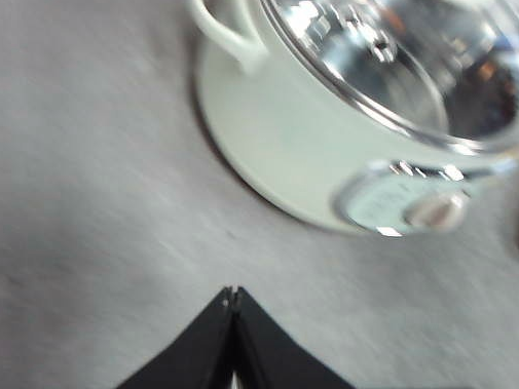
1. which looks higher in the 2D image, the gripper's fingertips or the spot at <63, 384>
the gripper's fingertips
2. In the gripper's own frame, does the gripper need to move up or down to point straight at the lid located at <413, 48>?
up
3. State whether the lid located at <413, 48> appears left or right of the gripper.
right
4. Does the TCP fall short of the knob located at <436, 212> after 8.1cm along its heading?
yes
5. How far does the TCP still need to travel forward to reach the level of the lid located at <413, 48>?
341mm
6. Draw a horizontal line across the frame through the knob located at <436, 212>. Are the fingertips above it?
no
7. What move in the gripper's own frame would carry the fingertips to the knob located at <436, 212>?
right by 134mm, down by 39mm, forward by 173mm
